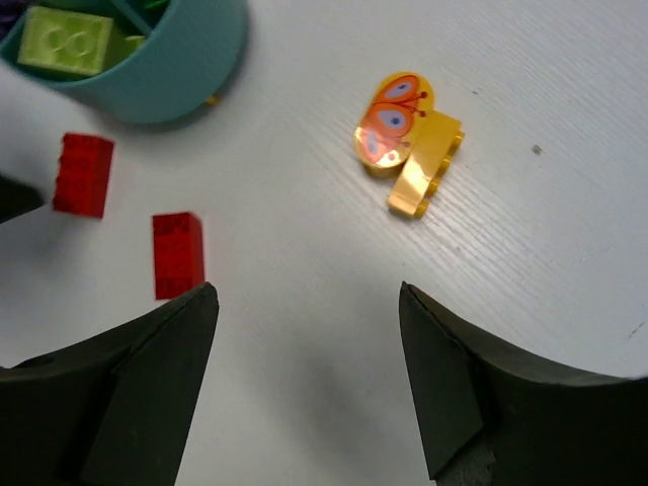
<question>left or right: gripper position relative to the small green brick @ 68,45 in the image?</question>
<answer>right</answer>
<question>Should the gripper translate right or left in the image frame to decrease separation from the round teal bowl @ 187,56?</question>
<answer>left</answer>
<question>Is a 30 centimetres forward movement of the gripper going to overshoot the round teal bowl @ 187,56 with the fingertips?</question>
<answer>Yes.</answer>
